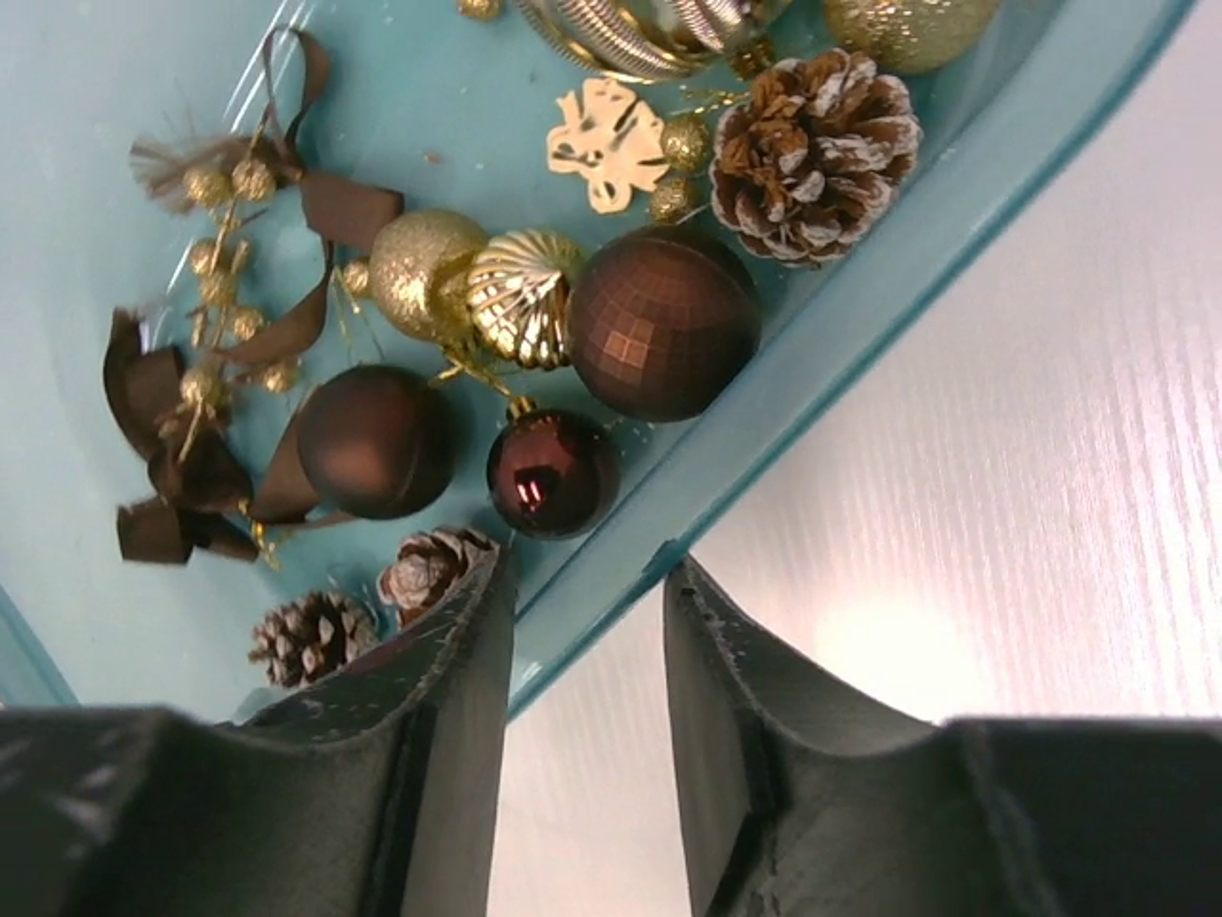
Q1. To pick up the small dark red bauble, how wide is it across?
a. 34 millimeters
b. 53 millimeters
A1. a.

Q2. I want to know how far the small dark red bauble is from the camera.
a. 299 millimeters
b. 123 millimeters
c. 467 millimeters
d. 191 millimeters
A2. d.

